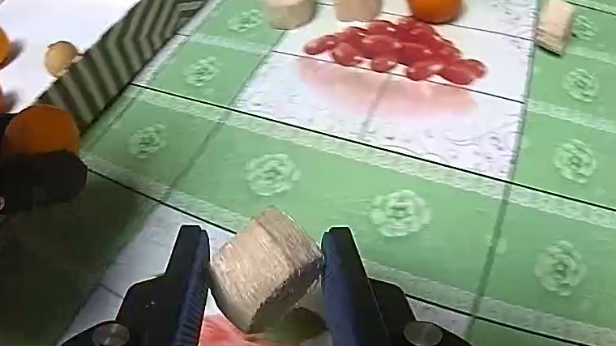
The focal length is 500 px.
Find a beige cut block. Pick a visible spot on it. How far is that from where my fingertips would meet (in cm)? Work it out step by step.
Where the fingertips would meet: pixel (265, 250), depth ≈ 12.9 cm
Beige cut block: pixel (268, 266), depth ≈ 10.3 cm
Forward = object depth - fingertip depth = 10.3 - 12.9 = -2.6 cm
Right of the fingertips ≈ 0.0 cm
Down from the fingertips ≈ -0.4 cm
Total distance = sqrt(forward^2 + right^2 + down^2) = sqrt((-2.6)^2 + 0.0^2 + (-0.4)^2) = 2.6 cm
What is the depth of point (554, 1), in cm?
21.6
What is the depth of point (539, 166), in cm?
18.5
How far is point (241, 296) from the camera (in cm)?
10.3
